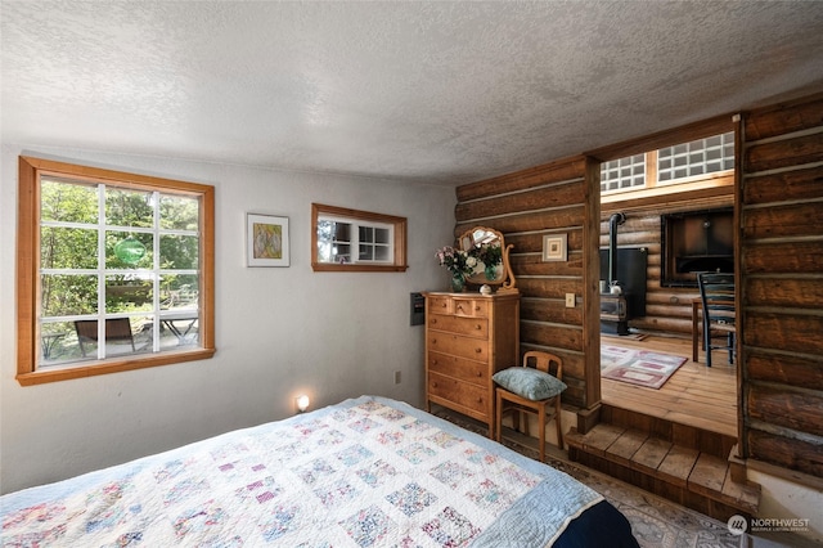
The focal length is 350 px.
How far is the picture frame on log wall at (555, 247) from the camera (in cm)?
307.0
